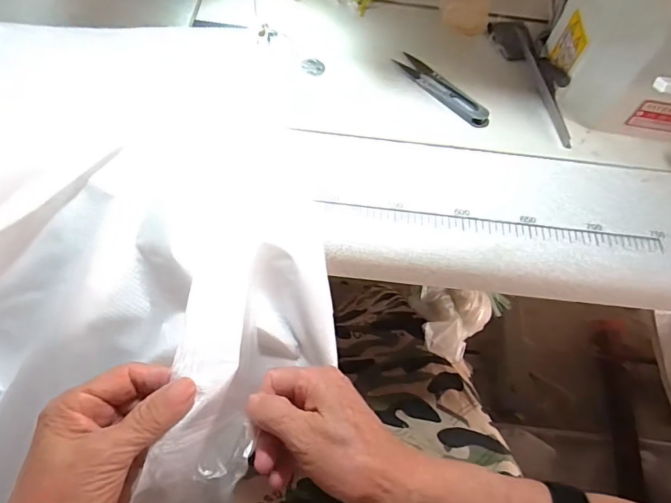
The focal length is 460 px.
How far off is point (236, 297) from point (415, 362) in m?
0.261

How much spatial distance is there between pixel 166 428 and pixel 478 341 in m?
0.821

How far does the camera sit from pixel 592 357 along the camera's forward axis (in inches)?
37.42

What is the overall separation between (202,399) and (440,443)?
0.250 meters

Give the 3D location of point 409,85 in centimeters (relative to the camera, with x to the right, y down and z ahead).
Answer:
(6.3, -14.1, 38.8)

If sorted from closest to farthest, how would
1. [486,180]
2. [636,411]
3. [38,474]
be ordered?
[38,474] < [486,180] < [636,411]

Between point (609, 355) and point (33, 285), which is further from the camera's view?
point (609, 355)

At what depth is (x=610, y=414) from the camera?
86.0 cm

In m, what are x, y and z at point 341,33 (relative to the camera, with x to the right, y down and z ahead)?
(0.005, -0.197, 0.413)

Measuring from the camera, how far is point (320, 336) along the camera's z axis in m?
0.328

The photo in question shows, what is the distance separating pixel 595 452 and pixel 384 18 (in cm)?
85.0

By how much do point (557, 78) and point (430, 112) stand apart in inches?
4.45

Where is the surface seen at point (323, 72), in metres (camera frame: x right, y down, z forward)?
(-0.010, -0.153, 0.390)

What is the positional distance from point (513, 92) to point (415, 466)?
0.312 m

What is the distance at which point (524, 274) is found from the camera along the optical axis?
12.90 inches

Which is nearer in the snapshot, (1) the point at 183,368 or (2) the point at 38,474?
(2) the point at 38,474

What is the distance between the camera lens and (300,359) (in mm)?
343

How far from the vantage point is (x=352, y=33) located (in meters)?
0.415

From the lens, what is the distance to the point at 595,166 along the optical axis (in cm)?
35.7

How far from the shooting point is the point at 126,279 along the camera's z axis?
29.6 cm

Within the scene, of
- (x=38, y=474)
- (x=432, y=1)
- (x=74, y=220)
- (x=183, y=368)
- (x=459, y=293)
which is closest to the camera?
(x=38, y=474)

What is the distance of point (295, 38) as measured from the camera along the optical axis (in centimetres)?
40.5

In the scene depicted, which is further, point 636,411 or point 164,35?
point 636,411
